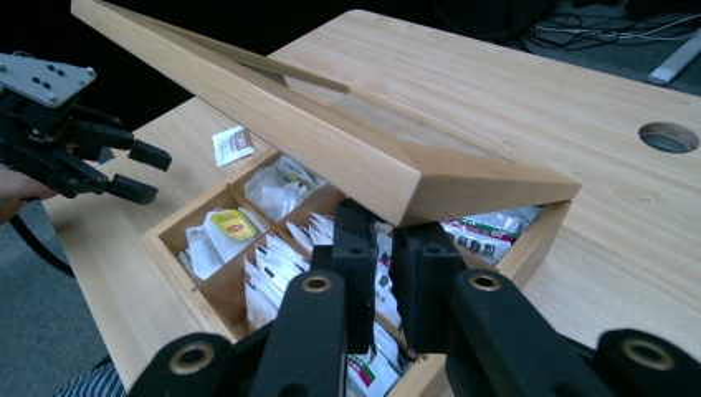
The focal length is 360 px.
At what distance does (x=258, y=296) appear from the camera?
24.1 cm

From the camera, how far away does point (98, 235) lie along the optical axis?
38.9 cm

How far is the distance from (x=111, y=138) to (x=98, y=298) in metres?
0.159

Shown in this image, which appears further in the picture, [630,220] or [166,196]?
[166,196]

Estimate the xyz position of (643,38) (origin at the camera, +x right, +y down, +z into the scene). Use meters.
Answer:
(1.311, -0.711, 1.592)

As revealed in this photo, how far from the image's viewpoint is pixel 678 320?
0.252m

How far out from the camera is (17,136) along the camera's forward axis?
0.299 m

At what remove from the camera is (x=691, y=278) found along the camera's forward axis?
10.58 inches

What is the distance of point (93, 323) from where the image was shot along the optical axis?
1016mm

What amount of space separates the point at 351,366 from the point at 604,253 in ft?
0.757

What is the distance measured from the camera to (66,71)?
0.995ft

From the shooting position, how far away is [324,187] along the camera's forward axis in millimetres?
287

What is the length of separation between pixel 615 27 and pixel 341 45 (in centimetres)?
175.9

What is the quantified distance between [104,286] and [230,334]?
20.8 cm

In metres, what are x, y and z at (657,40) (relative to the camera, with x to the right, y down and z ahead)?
(1.352, -0.694, 1.573)

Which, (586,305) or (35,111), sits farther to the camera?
(35,111)

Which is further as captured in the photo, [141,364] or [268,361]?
[141,364]

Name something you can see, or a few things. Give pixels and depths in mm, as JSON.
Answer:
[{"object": "open lid", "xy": [290, 116], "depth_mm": 96}]
